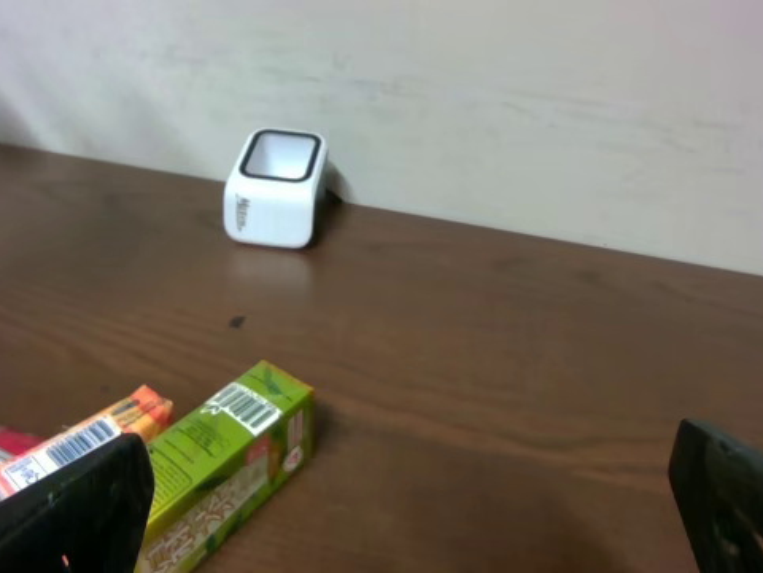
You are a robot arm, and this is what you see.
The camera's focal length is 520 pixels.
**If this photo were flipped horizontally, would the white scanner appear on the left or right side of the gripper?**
right

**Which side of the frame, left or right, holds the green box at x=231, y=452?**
left

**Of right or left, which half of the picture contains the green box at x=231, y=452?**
left

